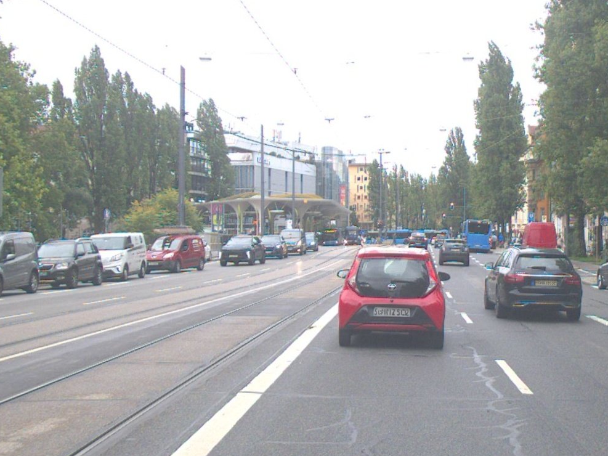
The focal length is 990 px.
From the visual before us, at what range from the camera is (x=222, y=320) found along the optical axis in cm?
1992

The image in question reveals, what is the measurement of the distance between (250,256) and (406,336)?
42.9m

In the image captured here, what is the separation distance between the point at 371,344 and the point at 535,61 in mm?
57266

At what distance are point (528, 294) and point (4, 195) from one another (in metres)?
32.5

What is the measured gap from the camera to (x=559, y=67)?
204 ft

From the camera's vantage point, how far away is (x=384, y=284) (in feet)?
46.6

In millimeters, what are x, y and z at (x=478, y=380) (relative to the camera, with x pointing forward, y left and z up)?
(11445, -2030, -1698)

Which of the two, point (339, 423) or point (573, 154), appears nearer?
point (339, 423)

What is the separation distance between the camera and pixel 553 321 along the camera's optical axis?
19.8m

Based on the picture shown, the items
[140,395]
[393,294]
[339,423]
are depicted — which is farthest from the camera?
[393,294]

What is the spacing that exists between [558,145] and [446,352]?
54810mm

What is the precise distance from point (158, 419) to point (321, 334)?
318 inches

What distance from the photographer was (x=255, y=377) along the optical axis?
11.4 meters

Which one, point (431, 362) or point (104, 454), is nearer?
point (104, 454)

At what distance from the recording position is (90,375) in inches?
461

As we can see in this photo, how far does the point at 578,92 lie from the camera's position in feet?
202

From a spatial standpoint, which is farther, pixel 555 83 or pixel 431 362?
pixel 555 83

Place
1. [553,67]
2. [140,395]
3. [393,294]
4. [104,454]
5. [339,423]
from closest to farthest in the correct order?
[104,454] < [339,423] < [140,395] < [393,294] < [553,67]

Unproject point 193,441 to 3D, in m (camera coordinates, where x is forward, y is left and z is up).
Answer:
(7.67, 0.83, -1.54)

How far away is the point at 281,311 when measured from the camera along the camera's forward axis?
21.8 metres

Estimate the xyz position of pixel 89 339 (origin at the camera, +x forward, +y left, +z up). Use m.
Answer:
(15.80, 3.27, -1.64)

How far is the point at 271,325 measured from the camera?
60.8ft

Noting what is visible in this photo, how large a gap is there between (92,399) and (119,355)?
4013mm
